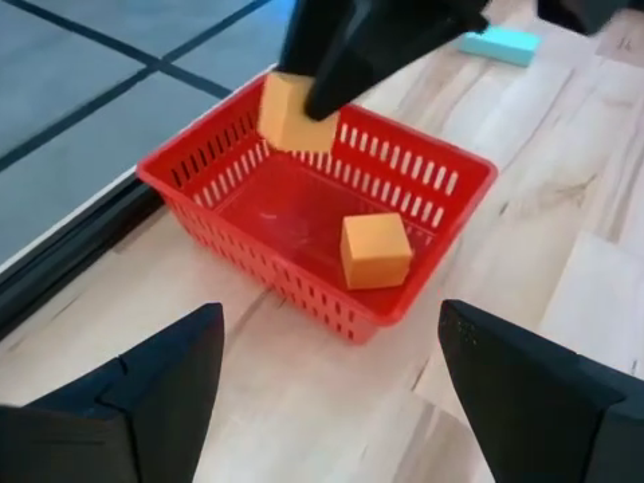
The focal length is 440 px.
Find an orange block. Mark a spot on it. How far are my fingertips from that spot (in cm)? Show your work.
Where the fingertips would meet: pixel (331, 322), depth ≈ 11.0 cm
Orange block: pixel (374, 242), depth ≈ 22.3 cm
Forward = object depth − fingertip depth = 22.3 − 11.0 = 11.3 cm
Right of the fingertips ≈ 3.3 cm
Down from the fingertips ≈ -2.1 cm
Distance = √(forward² + right² + down²) = √(11.3² + 3.3² + (-2.1)²) = 12.0 cm
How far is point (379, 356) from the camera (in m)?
0.219
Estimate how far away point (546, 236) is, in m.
0.262
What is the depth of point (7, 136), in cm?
169.0
